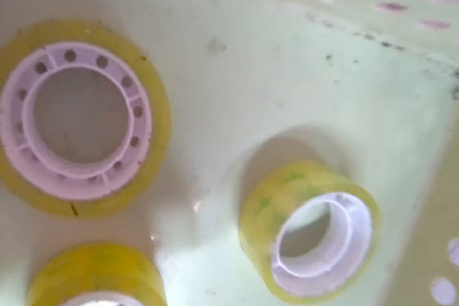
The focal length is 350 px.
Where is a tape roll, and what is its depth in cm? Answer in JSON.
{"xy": [302, 190], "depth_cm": 10.9}
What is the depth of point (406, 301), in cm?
13.3
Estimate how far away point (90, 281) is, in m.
0.102
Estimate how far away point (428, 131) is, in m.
0.129
